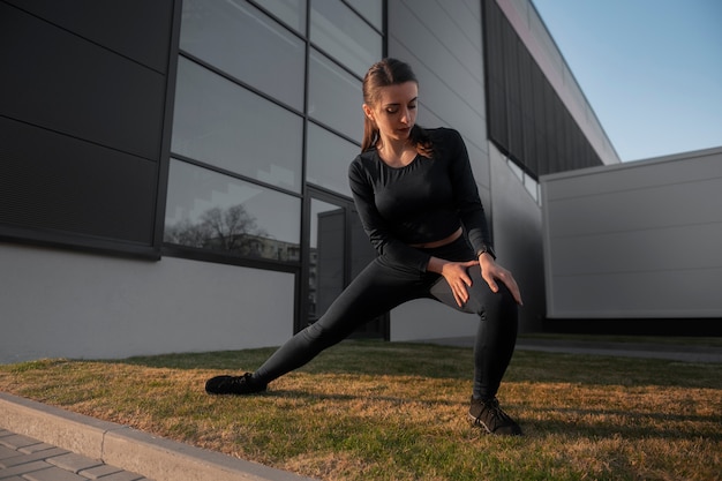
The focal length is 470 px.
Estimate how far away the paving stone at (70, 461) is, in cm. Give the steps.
Edge pixels: (46, 459), (101, 463)
Actual size ~ 27.2 cm
Apparent size = sqrt((101 - 46)**2 + (463 - 459)**2) = 55 px
Depth = focal length * actual size / apparent size = 470 * 27.2 / 55 = 232.4 cm
